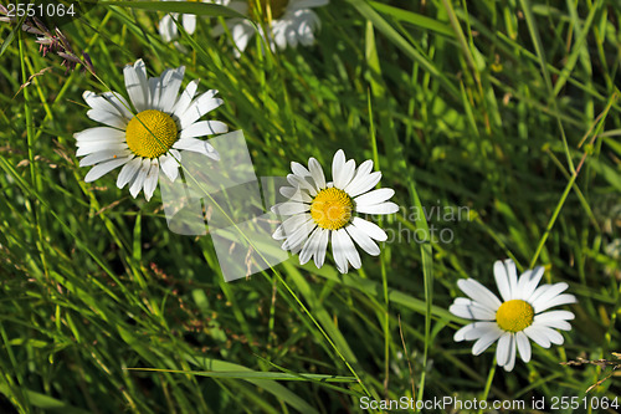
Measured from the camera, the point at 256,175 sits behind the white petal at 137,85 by 5 cm.
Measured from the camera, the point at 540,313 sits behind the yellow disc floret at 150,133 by 5 cm.
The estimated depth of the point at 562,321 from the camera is 27 cm.
